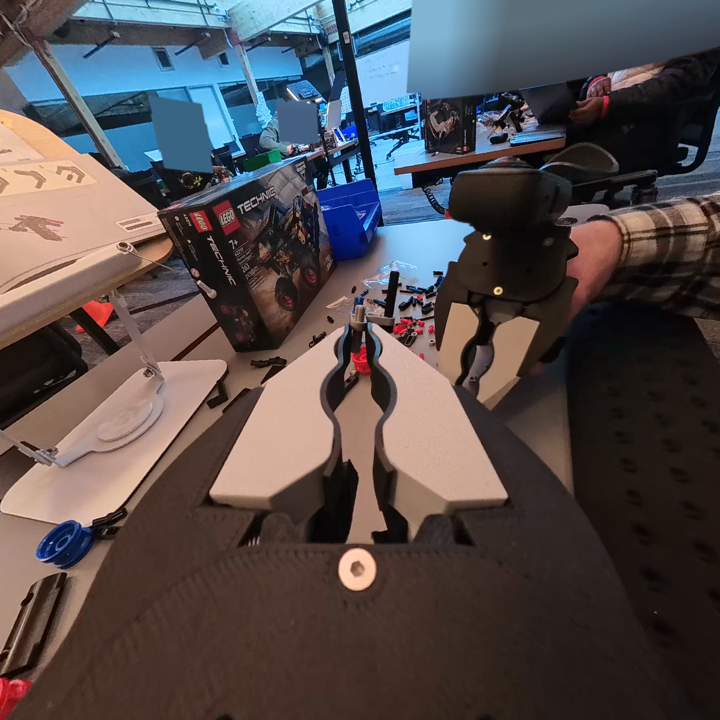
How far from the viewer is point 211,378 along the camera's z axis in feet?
1.308

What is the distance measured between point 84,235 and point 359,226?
1.305 feet

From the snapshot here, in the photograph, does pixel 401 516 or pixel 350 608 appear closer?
pixel 350 608

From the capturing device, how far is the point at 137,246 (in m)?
0.326

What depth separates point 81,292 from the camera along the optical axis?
0.277 m

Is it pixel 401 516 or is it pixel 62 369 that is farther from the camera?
pixel 62 369

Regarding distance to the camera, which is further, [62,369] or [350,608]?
[62,369]

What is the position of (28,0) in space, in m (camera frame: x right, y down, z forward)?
(-4.158, -4.506, 3.791)

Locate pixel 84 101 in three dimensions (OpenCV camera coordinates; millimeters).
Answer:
(-4435, -4158, 4857)

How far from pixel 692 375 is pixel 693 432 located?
0.187 ft

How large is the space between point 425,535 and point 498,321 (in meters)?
0.213

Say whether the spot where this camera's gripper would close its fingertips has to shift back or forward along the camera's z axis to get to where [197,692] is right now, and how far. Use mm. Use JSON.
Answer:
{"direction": "back", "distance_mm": 114}

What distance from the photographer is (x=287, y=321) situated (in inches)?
17.41

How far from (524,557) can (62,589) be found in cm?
33.9

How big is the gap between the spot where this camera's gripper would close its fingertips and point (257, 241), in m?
0.292

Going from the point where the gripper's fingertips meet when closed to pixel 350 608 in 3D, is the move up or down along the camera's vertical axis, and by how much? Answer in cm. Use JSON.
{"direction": "down", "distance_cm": 5.2}

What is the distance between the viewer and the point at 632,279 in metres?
0.258

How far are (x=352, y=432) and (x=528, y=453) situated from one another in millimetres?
220

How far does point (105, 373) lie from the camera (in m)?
0.484

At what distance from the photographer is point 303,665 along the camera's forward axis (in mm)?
40

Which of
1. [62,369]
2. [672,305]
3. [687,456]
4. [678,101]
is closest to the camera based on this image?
[687,456]

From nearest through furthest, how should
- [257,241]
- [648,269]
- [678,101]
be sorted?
[648,269] → [257,241] → [678,101]

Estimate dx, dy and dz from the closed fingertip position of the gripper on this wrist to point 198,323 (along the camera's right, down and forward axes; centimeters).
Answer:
(-29.5, -5.2, 39.9)

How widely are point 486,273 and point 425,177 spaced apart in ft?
5.564

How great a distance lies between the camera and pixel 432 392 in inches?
3.62

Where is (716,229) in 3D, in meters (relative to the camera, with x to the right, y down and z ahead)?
(0.273, -0.100, 0.231)

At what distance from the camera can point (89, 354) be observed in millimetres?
2253
